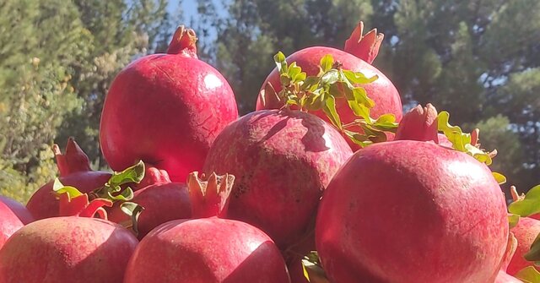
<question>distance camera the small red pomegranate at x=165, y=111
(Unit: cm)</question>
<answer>Approx. 62.4 cm.</answer>
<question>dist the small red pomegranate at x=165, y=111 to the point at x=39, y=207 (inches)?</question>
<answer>Approx. 3.8 in.</answer>
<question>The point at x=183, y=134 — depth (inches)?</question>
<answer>Approx. 24.5 in.</answer>
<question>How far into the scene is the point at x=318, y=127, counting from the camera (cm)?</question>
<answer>Approx. 53.9 cm.</answer>
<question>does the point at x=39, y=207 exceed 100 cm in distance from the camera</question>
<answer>No.</answer>
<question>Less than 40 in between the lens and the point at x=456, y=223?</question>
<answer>Yes.</answer>
